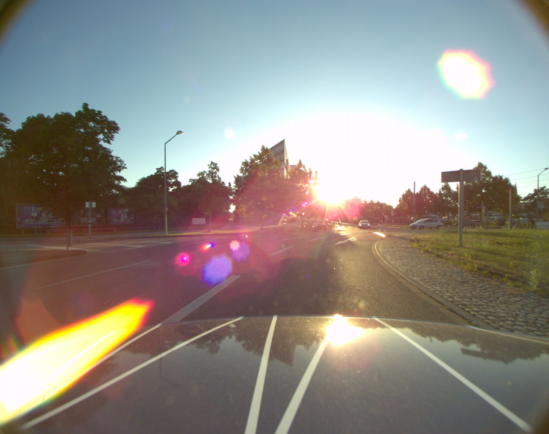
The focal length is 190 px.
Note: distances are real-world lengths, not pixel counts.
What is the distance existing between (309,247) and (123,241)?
1553 centimetres

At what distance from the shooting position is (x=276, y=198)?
2834 centimetres

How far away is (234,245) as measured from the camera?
486 inches

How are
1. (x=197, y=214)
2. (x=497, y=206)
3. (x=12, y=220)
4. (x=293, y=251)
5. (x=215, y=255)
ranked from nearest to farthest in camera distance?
(x=215, y=255)
(x=293, y=251)
(x=12, y=220)
(x=497, y=206)
(x=197, y=214)

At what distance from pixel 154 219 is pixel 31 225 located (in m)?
12.3

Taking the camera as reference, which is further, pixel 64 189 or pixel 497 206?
pixel 497 206

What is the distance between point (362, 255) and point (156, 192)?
45721mm

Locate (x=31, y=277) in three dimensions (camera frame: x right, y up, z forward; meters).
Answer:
(-7.60, -1.82, 6.01)

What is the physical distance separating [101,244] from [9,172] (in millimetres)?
21657

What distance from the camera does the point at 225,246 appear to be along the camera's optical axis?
12282mm

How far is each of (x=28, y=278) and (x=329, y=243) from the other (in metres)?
12.9

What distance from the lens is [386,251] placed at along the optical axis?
8.93 m

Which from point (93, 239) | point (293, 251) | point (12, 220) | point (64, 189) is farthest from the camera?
point (64, 189)

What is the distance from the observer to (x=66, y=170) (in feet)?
76.8

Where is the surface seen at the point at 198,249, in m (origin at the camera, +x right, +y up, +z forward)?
(-4.34, -1.72, 10.84)

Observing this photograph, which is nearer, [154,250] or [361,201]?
[154,250]

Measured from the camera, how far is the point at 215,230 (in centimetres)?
3059

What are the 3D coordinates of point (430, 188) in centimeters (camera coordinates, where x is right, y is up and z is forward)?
(5303, 1046, 6619)

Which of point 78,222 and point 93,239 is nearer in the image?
point 93,239

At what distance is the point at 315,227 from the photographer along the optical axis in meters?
25.4

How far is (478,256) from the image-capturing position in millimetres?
6465

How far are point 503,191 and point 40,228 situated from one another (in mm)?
78566

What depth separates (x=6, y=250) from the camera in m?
11.5
